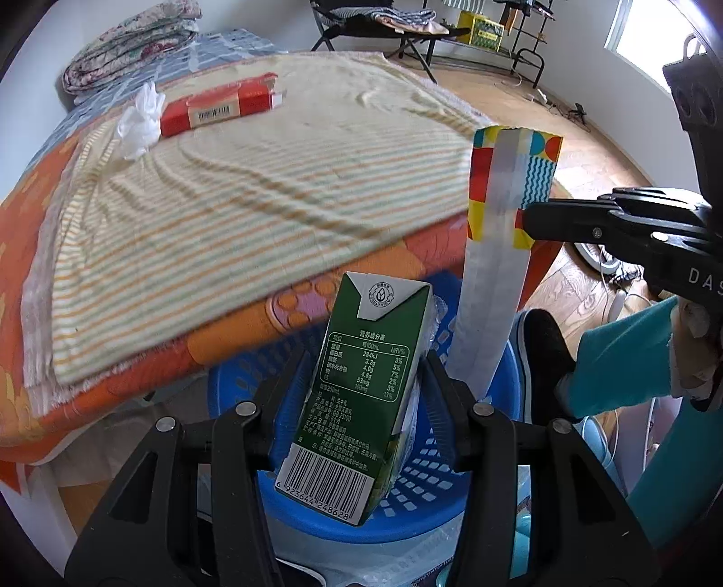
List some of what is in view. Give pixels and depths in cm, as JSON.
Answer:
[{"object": "blue plastic basket", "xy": [420, 488], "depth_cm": 20.7}, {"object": "green milk carton", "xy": [362, 407], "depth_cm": 9.8}, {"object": "dark sock", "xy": [542, 352], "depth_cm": 42.3}, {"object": "long flat colourful wrapper", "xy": [497, 271], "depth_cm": 13.7}]

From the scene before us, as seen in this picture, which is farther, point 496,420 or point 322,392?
point 322,392

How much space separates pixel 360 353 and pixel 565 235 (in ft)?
0.35

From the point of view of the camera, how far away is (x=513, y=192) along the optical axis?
0.379 ft

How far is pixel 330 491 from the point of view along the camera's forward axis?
0.279 feet

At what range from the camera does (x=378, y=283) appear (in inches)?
4.57

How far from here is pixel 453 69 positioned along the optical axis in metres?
1.51

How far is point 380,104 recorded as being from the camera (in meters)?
0.30

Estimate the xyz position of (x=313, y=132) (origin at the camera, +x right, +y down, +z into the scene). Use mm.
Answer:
(-49, -152, 246)

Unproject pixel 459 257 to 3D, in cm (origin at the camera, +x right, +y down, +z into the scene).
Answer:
(7.4, -2.1, 20.3)

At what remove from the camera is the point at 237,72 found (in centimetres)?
34.1

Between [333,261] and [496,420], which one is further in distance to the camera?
[333,261]

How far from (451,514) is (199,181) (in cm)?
32.3

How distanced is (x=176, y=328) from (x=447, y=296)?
0.754 feet

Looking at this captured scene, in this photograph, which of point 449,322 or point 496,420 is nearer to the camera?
point 496,420

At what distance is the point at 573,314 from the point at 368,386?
27.70 inches

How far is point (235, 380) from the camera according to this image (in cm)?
21.3

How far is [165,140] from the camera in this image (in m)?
0.23
